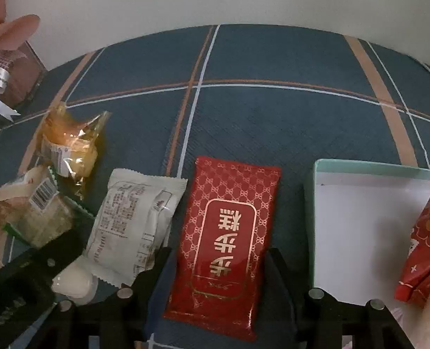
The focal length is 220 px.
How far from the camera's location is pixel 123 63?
0.848 feet

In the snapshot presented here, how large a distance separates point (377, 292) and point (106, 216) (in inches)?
7.98

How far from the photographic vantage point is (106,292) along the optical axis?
0.128 m

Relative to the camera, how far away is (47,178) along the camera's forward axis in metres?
0.139

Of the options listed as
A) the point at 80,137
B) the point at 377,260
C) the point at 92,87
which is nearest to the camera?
the point at 377,260

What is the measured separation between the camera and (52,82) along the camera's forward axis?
29.4 centimetres

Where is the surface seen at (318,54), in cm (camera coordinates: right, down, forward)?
(12.6, -15.3, 21.6)

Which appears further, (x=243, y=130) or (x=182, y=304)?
(x=243, y=130)

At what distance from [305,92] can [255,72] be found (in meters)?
0.057

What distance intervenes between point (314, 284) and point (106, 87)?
11.66 inches

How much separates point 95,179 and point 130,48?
22.9cm

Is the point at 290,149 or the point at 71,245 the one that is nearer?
the point at 71,245

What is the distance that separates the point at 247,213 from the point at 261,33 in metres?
0.256

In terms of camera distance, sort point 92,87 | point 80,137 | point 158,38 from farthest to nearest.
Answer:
point 158,38
point 92,87
point 80,137

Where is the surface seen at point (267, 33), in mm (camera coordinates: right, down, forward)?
(72, -199, 247)

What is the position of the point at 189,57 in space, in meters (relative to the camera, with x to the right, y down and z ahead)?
(-0.031, -0.145, 0.235)

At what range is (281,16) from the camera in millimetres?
246

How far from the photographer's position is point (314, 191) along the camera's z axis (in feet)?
0.362

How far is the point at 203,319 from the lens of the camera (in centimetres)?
10.6

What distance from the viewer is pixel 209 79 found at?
20.9cm

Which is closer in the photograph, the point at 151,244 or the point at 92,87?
the point at 151,244

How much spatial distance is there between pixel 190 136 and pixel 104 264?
121 mm

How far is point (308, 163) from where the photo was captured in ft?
0.501
